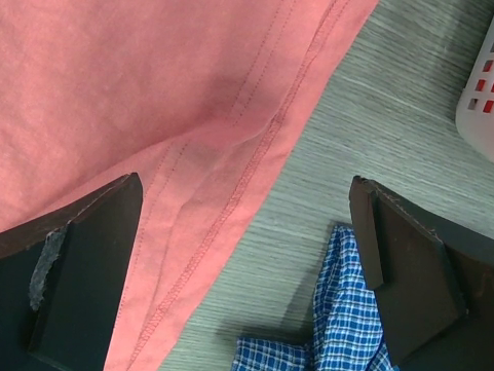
(1) Determine whether the blue checked cloth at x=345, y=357 is positioned to the right of the gripper in the frame.
Options: No | Yes
Solution: Yes
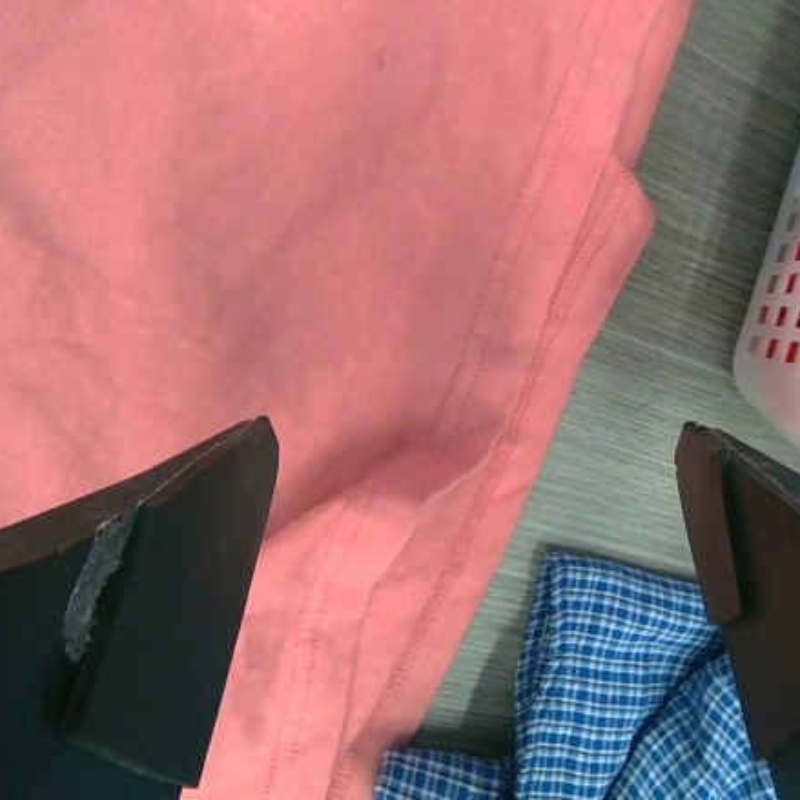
(2) Determine whether the blue checked cloth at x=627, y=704 is positioned to the right of the gripper in the frame.
Options: No | Yes
Solution: Yes
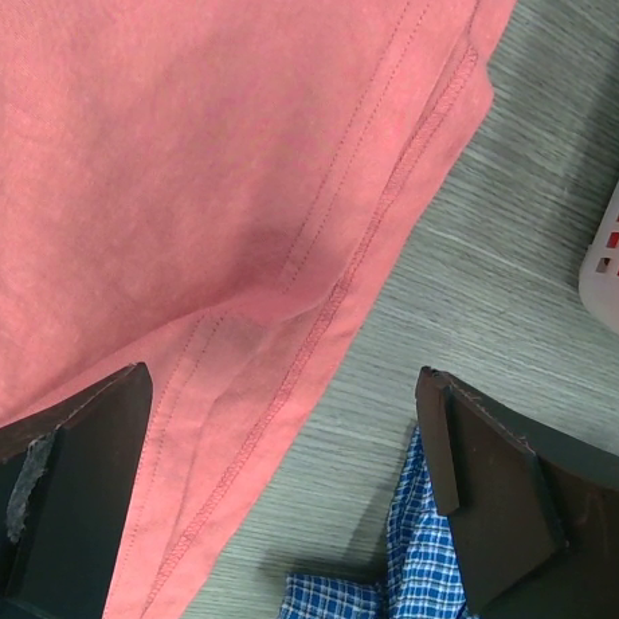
(3) Determine whether the blue checked cloth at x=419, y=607 is positioned to the right of the gripper in the frame.
Options: Yes | No
Solution: Yes
